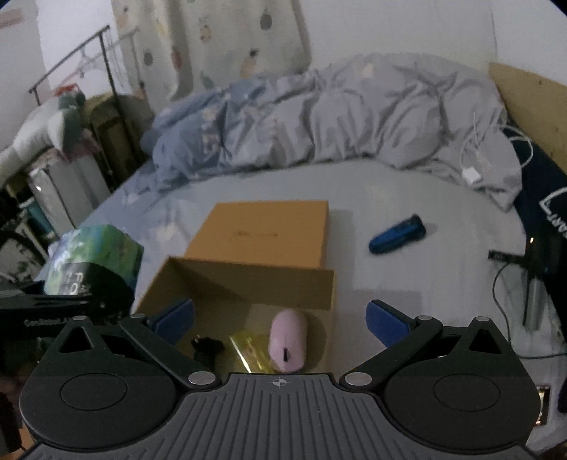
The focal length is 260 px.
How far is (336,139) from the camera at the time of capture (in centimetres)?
87.5

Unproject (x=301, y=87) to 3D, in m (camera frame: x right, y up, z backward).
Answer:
(0.088, 0.676, -1.042)

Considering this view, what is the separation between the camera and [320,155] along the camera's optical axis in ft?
2.934

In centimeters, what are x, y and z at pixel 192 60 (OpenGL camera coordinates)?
(-49.5, 99.3, -116.6)

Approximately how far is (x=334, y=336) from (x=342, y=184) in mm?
489

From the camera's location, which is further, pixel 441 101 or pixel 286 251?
pixel 441 101

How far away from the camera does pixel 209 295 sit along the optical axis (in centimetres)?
49.7

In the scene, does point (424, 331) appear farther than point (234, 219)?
No

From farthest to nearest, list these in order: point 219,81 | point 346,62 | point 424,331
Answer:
point 219,81 > point 346,62 > point 424,331

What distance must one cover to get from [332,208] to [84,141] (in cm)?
135.5

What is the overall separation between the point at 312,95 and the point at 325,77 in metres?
0.186

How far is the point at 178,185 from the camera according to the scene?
3.153 ft

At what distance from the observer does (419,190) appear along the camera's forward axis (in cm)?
68.8

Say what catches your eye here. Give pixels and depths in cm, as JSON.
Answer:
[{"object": "open box", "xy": [245, 283], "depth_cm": 44.5}]

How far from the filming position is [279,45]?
3.310 ft

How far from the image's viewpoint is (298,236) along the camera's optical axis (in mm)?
540

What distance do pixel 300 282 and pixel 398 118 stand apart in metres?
0.726

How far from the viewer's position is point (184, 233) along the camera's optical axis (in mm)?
726
